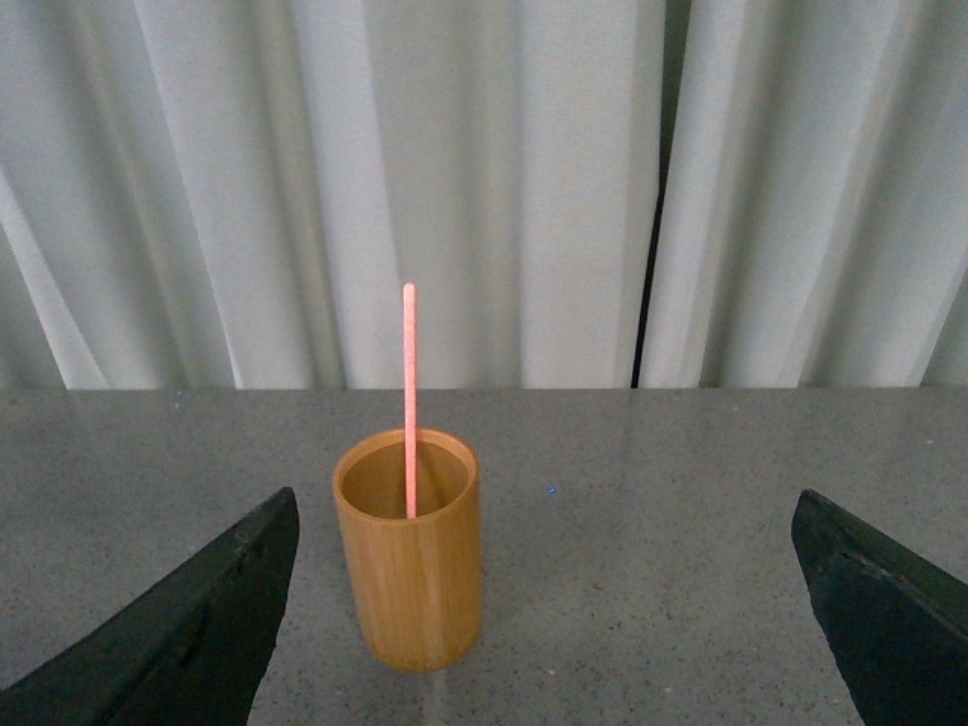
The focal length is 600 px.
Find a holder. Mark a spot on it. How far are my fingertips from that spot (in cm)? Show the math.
Where the fingertips would meet: at (532, 505), depth ~ 10.0 cm
Holder: at (410, 549), depth ~ 30.9 cm
Ahead = object depth - fingertip depth = 30.9 - 10.0 = 20.9 cm
Right of the fingertips ~ -4.6 cm
Down from the fingertips ~ 7.0 cm
Total distance = sqrt(ahead**2 + right**2 + down**2) = sqrt(20.9**2 + (-4.6)**2 + 7.0**2) = 22.5 cm
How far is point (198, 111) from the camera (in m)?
0.501
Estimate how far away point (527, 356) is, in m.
0.644
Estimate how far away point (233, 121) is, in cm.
51.3
